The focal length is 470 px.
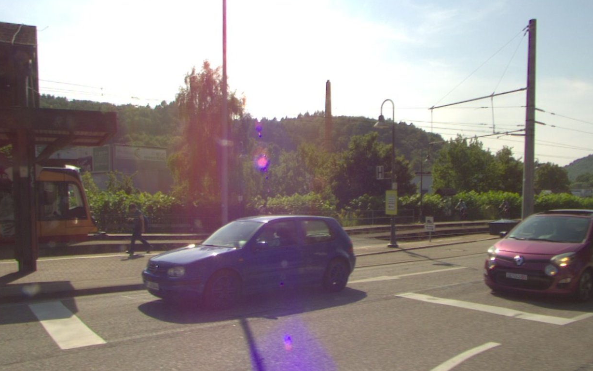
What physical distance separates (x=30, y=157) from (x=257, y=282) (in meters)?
6.87

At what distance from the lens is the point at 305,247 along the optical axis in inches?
331

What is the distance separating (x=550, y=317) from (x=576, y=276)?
4.07ft

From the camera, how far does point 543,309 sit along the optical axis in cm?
761

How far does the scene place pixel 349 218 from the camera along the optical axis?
118ft

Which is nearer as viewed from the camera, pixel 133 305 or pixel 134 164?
pixel 133 305

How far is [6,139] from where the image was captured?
39.3ft

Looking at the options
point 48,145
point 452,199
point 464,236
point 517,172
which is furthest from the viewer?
point 517,172

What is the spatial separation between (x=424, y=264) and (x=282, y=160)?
40.8 m

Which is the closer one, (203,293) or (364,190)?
(203,293)

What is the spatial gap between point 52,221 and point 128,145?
144 ft

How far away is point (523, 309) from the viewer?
24.5 feet

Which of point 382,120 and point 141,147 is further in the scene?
point 141,147

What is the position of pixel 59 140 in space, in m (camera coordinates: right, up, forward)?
(-5.82, 1.05, 11.37)

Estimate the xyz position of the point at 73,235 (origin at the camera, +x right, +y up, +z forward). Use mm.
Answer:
(-9188, -1944, 18888)

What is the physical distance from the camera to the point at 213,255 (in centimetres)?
731

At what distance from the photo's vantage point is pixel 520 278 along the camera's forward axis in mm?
8196

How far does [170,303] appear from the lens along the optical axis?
7.74 m

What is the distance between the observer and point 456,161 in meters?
64.2

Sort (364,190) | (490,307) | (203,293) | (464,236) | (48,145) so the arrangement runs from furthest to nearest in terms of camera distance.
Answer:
(364,190) > (464,236) > (48,145) > (490,307) > (203,293)

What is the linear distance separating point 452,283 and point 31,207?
974 cm

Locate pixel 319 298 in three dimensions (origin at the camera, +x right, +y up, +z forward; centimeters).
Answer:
(40, -194, 836)

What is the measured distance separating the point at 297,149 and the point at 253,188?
17.9 meters
